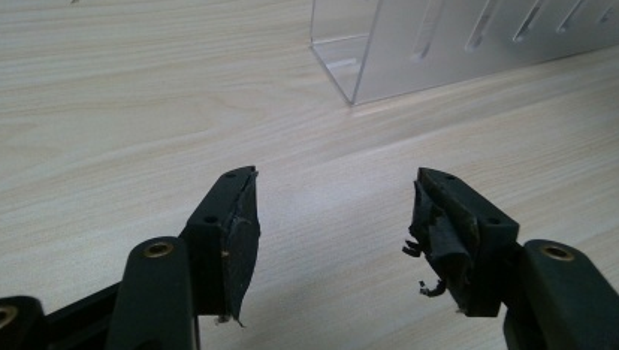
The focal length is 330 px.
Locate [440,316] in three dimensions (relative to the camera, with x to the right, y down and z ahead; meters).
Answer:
(0.055, 0.059, 0.135)

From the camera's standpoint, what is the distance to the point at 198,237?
0.232 ft

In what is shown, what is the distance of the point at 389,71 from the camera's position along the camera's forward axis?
0.184 metres

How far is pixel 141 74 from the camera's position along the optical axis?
200 millimetres

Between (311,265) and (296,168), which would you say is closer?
(311,265)

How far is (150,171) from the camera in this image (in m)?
0.162

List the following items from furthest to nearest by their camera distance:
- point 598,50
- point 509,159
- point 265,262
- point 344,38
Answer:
point 598,50 > point 344,38 > point 509,159 > point 265,262

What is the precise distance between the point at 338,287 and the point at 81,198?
126mm

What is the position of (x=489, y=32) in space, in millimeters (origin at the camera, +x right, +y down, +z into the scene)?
(105, -84, 189)

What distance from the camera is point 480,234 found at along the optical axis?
2.74 inches

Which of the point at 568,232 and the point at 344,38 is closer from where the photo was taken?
the point at 568,232

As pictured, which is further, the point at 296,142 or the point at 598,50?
the point at 598,50

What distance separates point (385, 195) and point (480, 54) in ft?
0.385

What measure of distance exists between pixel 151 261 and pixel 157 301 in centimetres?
1.2

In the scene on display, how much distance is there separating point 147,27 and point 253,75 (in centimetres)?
9.0

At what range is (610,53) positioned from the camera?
263 mm

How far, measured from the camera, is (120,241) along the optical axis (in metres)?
0.141

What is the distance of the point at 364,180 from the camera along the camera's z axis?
17.1cm

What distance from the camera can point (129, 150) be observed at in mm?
168

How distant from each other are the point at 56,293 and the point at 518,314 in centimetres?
15.8

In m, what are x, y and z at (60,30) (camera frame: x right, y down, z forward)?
(-0.168, -0.097, 0.218)

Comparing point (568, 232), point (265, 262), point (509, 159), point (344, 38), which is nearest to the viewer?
point (265, 262)

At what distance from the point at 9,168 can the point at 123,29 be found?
0.393ft
